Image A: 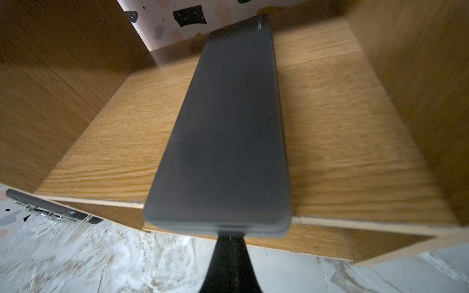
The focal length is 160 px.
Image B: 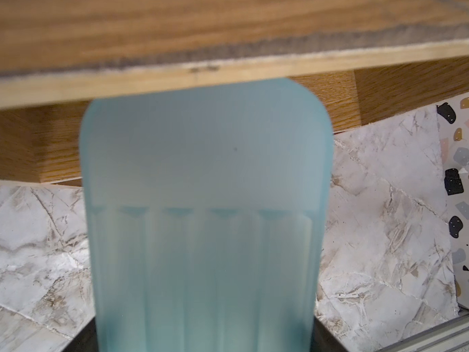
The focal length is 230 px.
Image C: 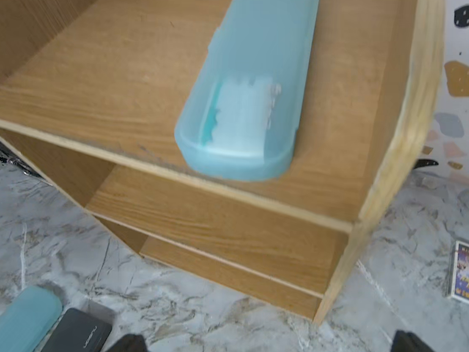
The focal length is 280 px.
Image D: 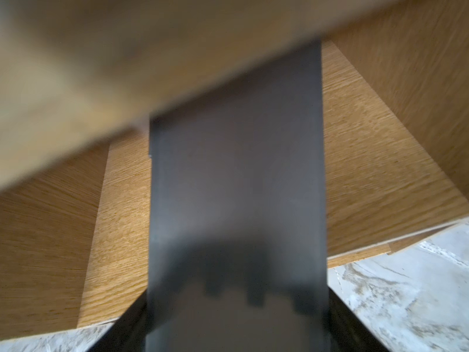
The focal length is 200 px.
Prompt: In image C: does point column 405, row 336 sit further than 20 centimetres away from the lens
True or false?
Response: false

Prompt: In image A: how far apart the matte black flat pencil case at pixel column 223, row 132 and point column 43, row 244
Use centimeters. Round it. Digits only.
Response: 52

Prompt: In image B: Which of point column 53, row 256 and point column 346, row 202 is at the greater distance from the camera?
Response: point column 346, row 202

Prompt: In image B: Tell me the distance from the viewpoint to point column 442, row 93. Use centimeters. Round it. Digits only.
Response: 19

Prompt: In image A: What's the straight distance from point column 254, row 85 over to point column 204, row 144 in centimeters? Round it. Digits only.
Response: 5

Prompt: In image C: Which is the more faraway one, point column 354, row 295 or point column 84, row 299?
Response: point column 84, row 299

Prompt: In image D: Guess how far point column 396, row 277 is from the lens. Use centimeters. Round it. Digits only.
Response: 24

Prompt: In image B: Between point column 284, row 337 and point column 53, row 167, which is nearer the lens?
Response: point column 284, row 337

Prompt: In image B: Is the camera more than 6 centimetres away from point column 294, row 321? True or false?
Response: true

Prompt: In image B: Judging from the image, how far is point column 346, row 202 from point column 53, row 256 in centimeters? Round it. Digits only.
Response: 50

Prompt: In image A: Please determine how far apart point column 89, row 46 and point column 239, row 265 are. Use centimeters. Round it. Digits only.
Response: 29

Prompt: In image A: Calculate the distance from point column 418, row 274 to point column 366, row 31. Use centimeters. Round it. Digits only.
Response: 23

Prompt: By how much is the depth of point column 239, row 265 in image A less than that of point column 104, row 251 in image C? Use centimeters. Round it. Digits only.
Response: 47

